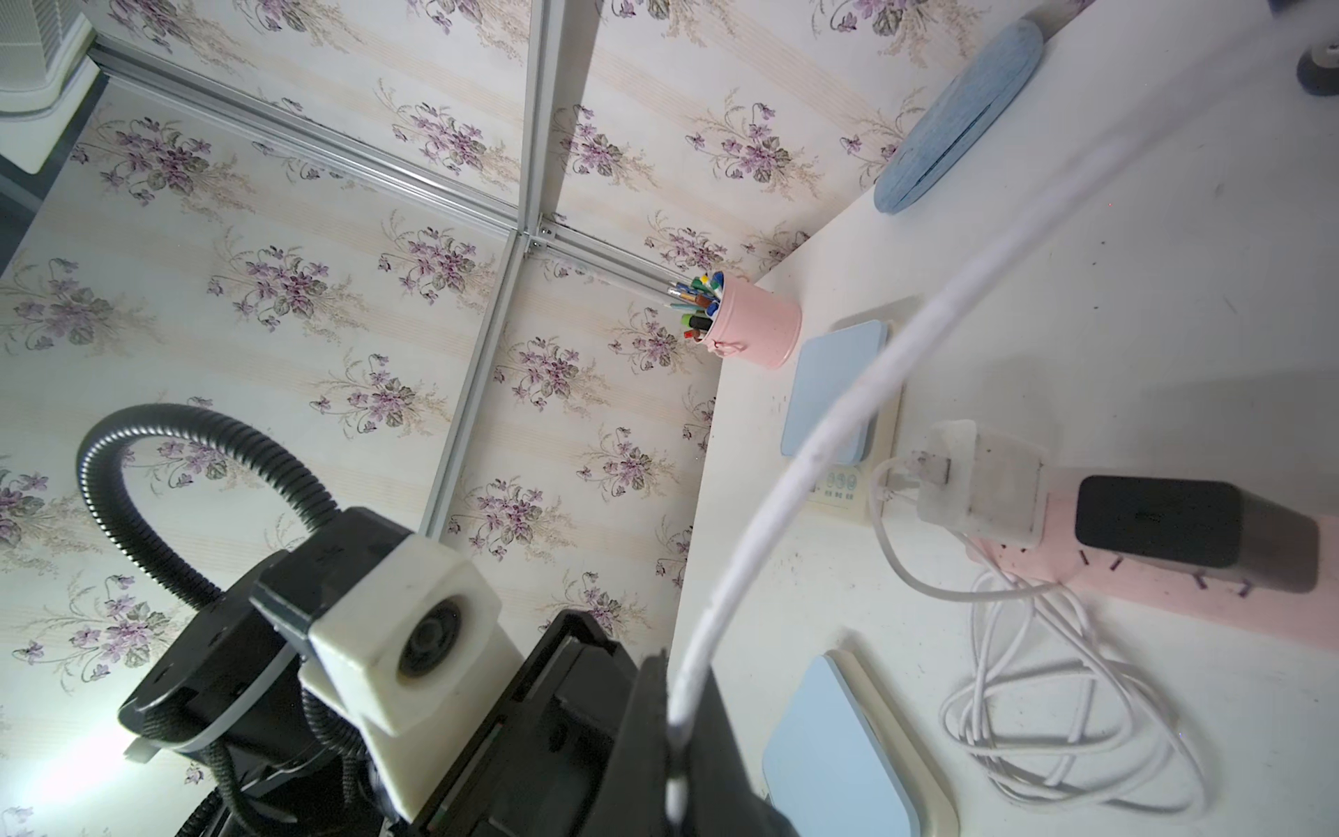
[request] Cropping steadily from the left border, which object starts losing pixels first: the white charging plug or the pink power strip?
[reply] The white charging plug.
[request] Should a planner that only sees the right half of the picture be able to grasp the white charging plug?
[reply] Yes.
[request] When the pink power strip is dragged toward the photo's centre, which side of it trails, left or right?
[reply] Right.
